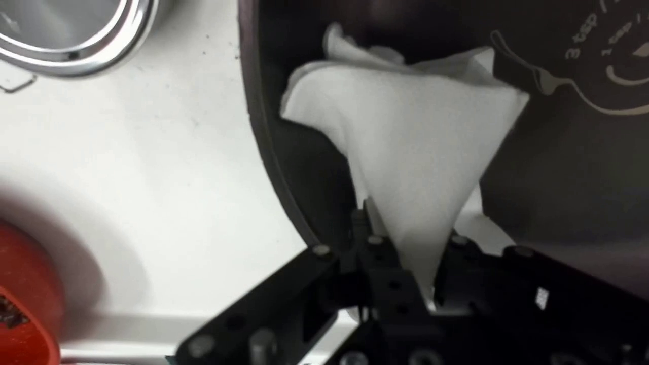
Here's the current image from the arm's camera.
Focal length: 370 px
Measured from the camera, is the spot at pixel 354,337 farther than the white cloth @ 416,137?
no
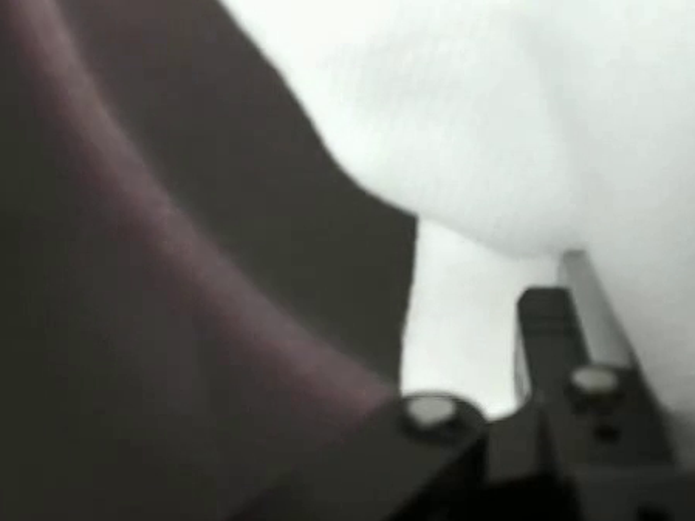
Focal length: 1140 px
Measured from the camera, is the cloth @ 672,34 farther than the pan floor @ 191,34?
no
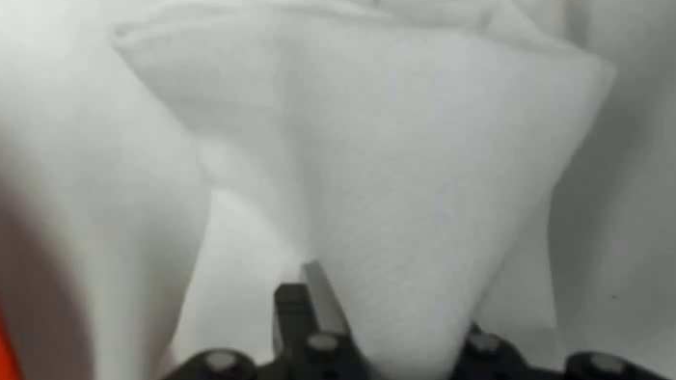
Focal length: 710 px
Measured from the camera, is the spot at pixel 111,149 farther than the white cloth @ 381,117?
yes
